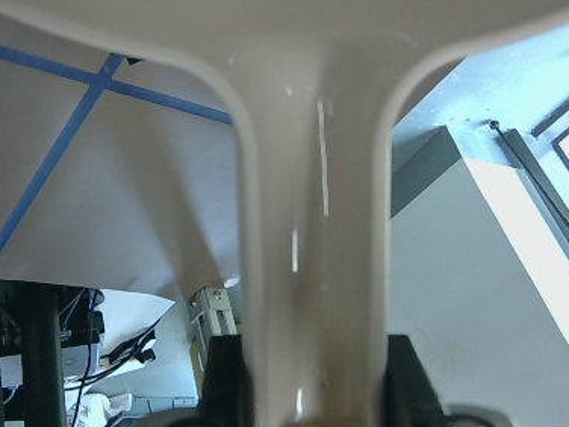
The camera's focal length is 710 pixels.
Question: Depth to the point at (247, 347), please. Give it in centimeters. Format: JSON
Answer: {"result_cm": 14.4}

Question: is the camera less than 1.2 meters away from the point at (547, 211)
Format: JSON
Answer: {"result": false}

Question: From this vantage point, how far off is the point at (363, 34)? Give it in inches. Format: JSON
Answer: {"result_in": 6.1}

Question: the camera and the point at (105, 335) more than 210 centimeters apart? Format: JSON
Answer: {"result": false}

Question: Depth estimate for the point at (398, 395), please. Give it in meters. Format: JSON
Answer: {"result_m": 0.131}

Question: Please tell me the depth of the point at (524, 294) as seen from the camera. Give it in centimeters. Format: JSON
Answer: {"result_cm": 159.4}

